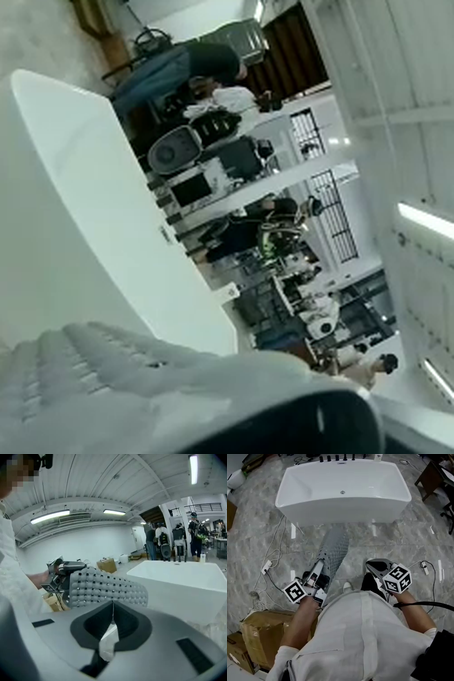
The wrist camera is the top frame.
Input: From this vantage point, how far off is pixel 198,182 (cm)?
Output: 330.3 cm.
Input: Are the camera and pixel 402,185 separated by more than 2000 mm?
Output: Yes.
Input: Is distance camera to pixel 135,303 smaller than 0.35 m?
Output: No.
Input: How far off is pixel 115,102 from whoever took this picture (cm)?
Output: 283.6 cm.
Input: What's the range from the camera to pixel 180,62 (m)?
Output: 2.655 m.
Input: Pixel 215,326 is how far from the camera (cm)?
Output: 142.6 cm.
